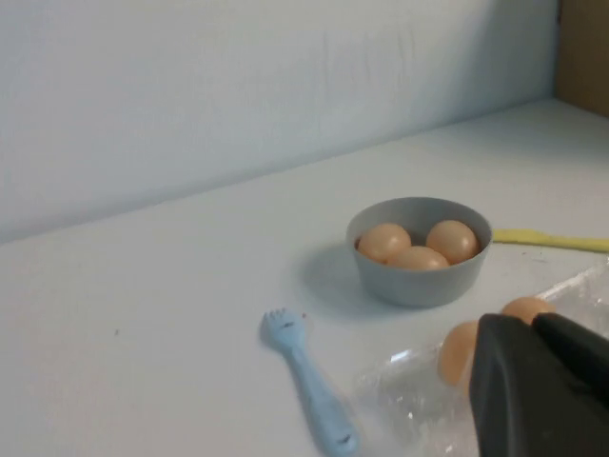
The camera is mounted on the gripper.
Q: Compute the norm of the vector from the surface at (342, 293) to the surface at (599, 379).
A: 0.390 metres.
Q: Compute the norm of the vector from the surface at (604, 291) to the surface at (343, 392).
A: 0.237 metres.
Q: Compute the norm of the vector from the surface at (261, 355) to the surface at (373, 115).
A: 0.413 metres.
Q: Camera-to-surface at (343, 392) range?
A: 0.380 metres.
